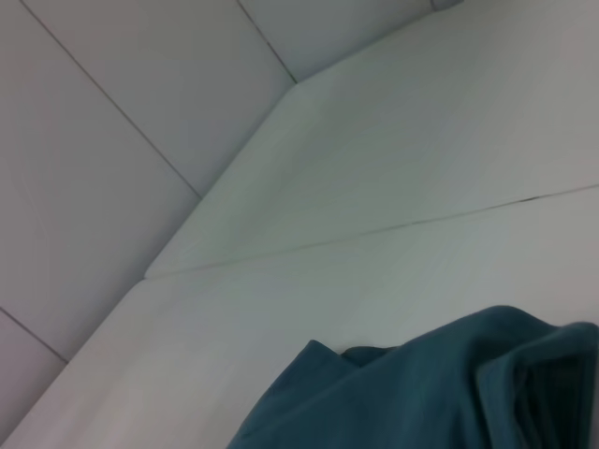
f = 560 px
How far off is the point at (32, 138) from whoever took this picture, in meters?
Roughly 0.938 meters from the viewpoint.
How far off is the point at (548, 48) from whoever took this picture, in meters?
Roughly 0.658 meters from the viewpoint.
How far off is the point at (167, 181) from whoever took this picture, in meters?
Roughly 1.093 meters from the viewpoint.
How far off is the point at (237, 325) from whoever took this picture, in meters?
Roughly 0.639 meters from the viewpoint.
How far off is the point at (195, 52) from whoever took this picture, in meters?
Roughly 1.160 meters from the viewpoint.
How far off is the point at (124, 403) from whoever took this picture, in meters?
Roughly 0.676 meters from the viewpoint.
